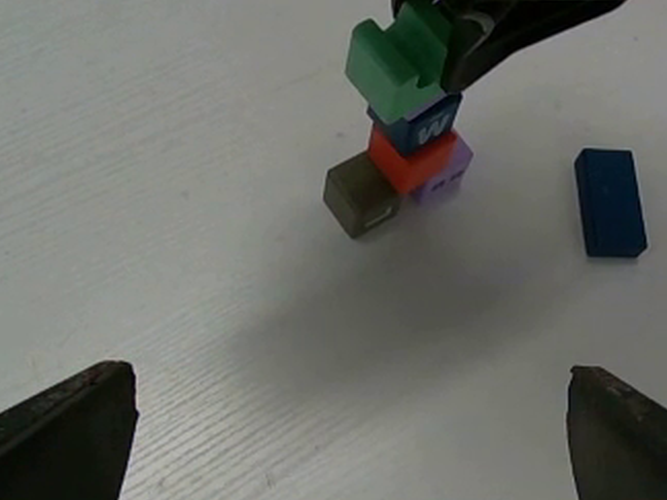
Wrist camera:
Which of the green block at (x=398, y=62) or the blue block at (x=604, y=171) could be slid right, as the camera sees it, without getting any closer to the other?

The blue block.

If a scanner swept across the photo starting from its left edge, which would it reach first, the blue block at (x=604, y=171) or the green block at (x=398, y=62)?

The green block.

